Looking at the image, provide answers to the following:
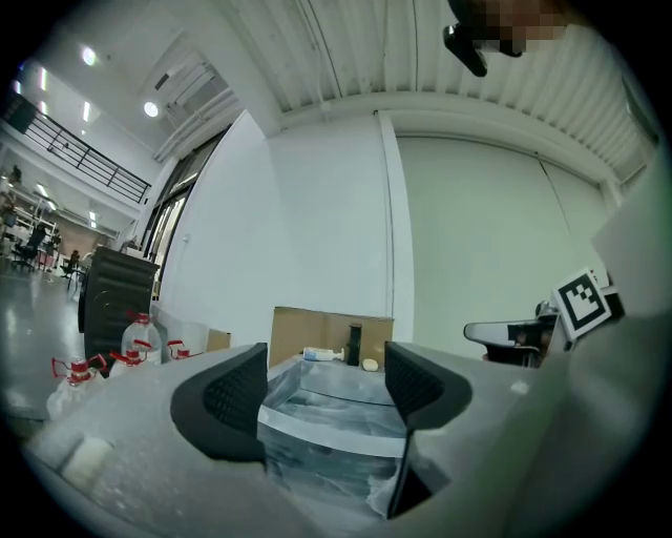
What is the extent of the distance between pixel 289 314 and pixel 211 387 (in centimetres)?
79.1

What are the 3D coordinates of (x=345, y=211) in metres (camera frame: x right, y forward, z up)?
(0.067, 0.893, 0.330)

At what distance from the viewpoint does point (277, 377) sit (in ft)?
1.40

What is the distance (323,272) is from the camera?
83.2cm

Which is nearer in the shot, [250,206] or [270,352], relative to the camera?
[270,352]

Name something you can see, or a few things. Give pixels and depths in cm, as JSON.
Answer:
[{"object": "bottle", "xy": [321, 355], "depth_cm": 59.1}]

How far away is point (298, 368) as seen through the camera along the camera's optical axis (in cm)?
55.7

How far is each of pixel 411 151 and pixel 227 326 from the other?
6.414ft

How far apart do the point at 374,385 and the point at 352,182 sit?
1.08m

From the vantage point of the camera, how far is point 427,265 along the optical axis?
0.89 metres

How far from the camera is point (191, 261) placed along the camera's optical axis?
1.19 m

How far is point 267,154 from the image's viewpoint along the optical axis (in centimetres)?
125.6

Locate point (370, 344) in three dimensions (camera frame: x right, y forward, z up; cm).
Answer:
(15.7, 65.0, -33.5)

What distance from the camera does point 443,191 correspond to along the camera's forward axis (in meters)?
0.96

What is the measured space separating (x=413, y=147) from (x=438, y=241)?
90.2 centimetres

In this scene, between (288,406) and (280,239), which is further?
(280,239)

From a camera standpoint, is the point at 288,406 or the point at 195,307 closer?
the point at 288,406

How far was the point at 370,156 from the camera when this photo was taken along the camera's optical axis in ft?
3.16
